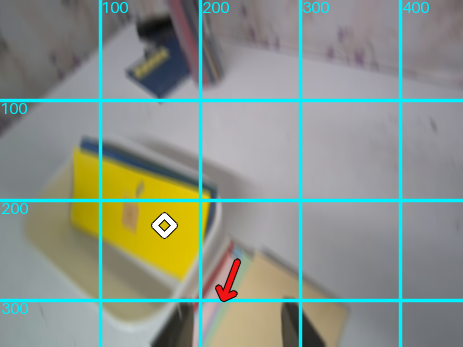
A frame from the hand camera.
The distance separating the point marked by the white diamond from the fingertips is 186 mm.
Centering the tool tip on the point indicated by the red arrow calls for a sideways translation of 12 mm left.
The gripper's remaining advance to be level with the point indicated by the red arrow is 111 mm.
